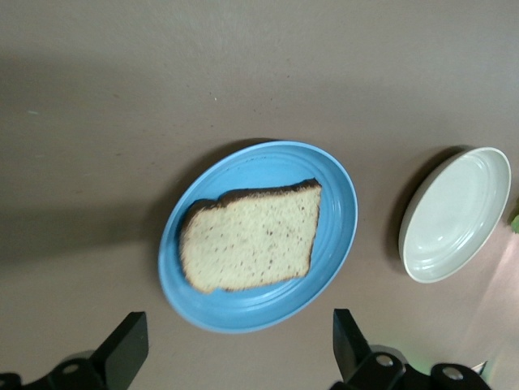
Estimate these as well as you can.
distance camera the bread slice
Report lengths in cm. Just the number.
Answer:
28.4
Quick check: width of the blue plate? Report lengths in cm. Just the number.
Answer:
19.6
